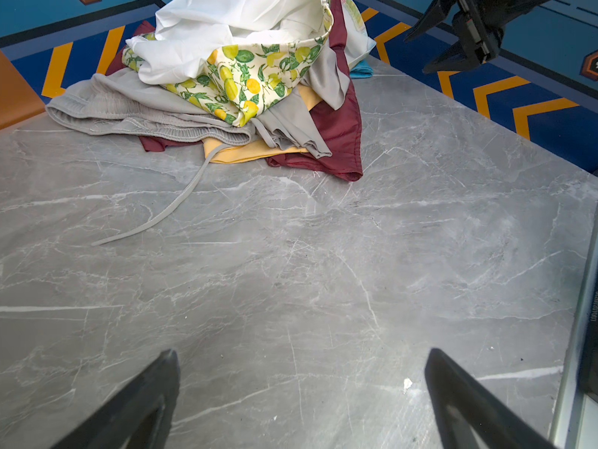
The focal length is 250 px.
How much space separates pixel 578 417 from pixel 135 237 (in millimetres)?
493

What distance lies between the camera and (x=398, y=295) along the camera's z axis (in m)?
0.285

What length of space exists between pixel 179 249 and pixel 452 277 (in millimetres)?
325

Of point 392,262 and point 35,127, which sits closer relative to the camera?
point 392,262

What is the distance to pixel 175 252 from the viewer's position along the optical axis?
292 millimetres

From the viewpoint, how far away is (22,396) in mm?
222

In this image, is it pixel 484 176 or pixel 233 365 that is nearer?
pixel 233 365

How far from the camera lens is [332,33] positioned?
42.6 centimetres

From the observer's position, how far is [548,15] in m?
0.384

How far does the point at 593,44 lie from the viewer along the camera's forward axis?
0.369m

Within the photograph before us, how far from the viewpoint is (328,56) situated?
1.257ft

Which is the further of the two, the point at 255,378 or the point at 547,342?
the point at 547,342

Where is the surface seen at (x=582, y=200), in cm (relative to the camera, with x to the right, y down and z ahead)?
(43.8, -3.5, 37.6)

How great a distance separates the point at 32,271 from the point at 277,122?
0.318m

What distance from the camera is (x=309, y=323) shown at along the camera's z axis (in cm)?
26.5

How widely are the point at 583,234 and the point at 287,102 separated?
0.463m

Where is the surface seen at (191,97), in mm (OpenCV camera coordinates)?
(-152, -168, 356)
